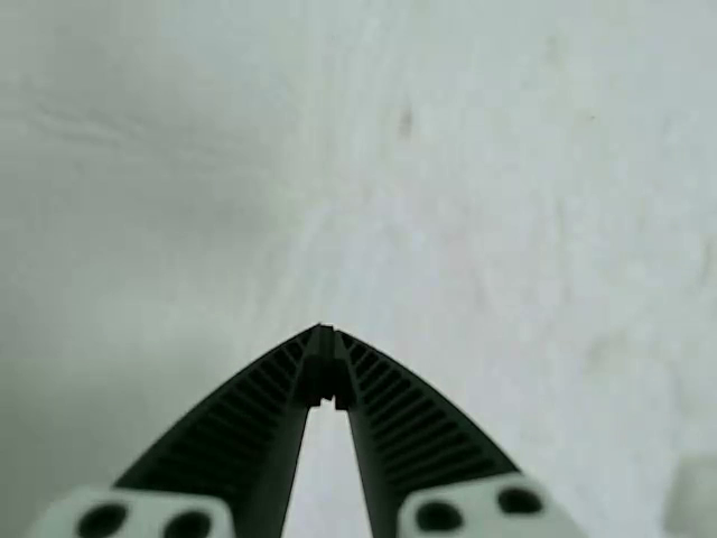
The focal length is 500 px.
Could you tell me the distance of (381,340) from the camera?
0.603 feet

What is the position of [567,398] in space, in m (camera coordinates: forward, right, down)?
(0.182, 0.075, 0.046)

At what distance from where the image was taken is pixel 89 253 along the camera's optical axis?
0.186 metres

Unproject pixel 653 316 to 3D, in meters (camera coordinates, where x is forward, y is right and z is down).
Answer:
(0.179, 0.104, 0.017)

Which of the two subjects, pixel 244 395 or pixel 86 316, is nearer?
pixel 244 395

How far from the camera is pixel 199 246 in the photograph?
0.603 feet

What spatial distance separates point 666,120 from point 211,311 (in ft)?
0.570

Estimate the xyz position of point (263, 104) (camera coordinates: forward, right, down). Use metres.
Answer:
(0.180, -0.033, -0.058)

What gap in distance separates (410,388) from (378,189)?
0.092 metres

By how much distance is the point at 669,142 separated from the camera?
175 millimetres

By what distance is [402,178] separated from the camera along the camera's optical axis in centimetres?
18.0

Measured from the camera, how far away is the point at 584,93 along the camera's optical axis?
17.5 cm

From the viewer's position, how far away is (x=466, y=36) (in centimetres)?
17.6

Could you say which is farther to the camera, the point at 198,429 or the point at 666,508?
the point at 666,508

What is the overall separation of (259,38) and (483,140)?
86 millimetres

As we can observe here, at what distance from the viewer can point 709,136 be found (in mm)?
175

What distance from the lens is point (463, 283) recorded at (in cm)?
18.1

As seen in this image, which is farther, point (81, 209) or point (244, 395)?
point (81, 209)

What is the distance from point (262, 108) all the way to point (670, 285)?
156 millimetres

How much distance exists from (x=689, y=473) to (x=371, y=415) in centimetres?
15.0

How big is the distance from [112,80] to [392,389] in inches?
5.99
